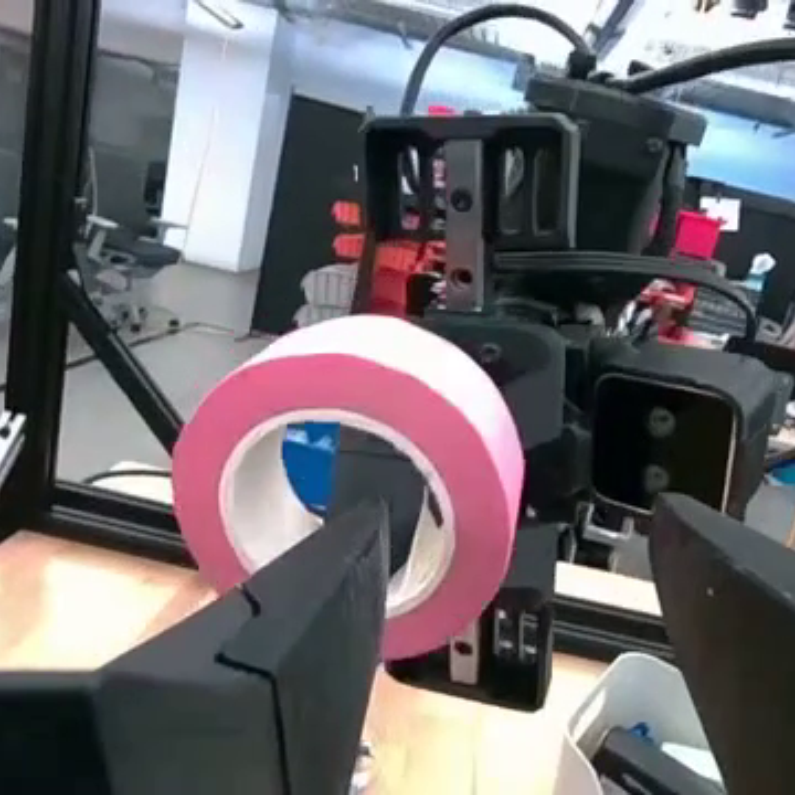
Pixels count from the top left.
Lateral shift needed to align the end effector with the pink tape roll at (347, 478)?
Left 33 mm.
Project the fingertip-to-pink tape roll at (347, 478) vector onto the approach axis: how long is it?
45 mm.
